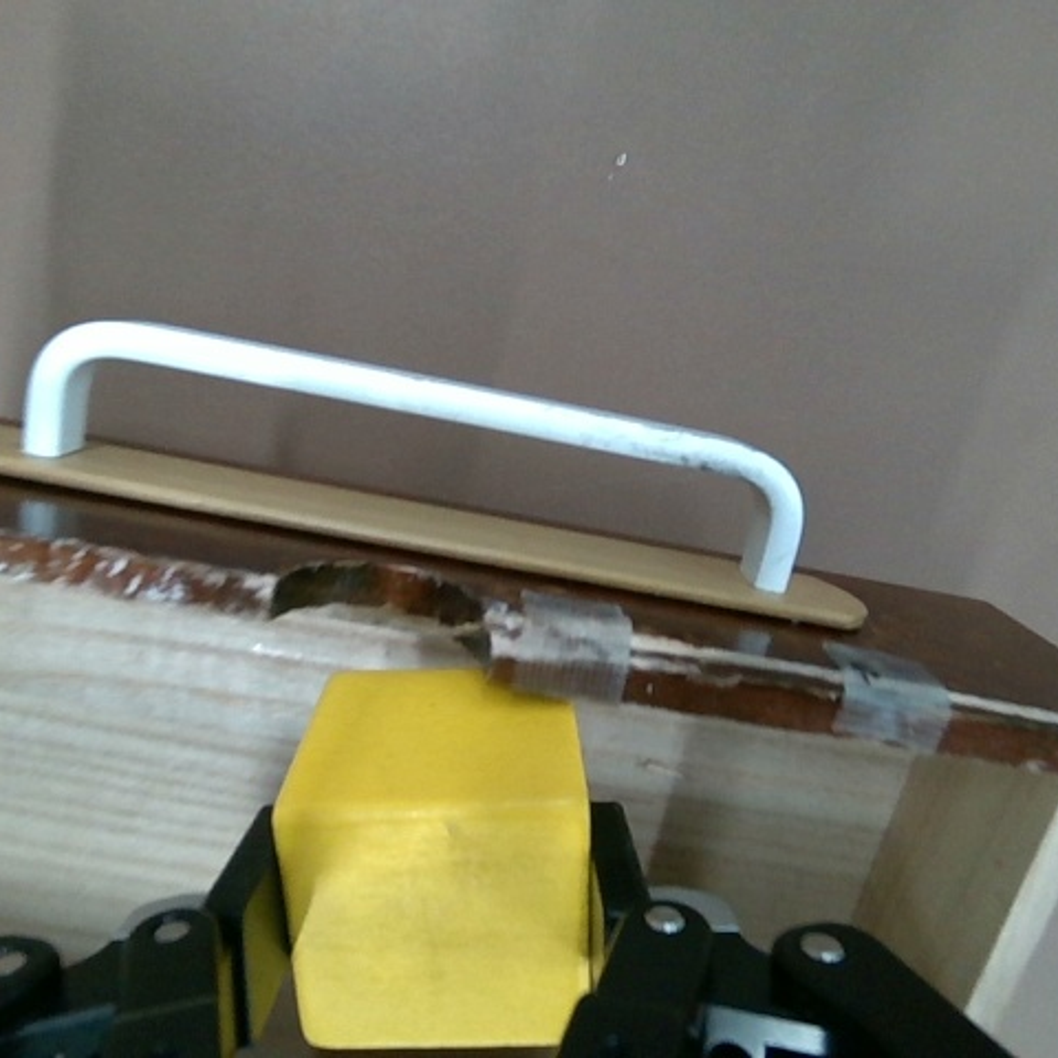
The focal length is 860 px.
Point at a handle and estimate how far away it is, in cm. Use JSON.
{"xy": [58, 391], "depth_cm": 17.3}
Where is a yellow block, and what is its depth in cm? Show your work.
Location: (435, 794)
Edges: (281, 862), (590, 856)
Apparent span = sqrt((590 - 281)**2 + (862 - 856)**2) = 309 px
True span ~ 4.8 cm
Depth = focal length * true span / apparent span = 860 * 4.8 / 309 = 13.4 cm
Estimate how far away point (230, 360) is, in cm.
17.2
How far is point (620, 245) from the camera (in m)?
0.30
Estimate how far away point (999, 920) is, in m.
0.20
